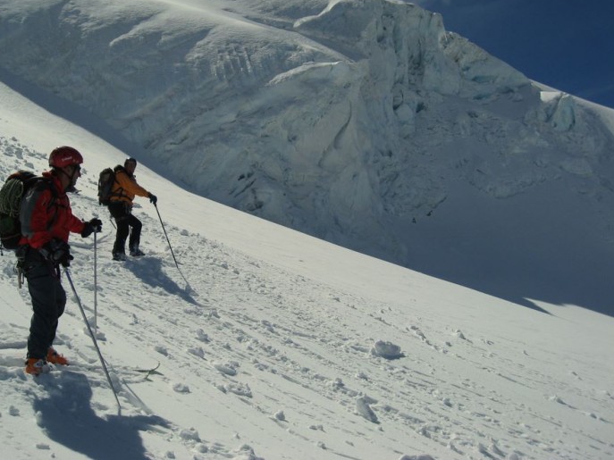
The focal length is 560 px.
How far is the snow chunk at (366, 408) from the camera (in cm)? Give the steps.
Edges: (359, 396), (374, 423)
Actual size ≈ 28.3 cm
Size in the image = √((374 − 359)² + (423 − 396)²) = 31 px
Depth = focal length × actual size ÷ size in the image = 560 × 28.3 ÷ 31 = 511.2 cm
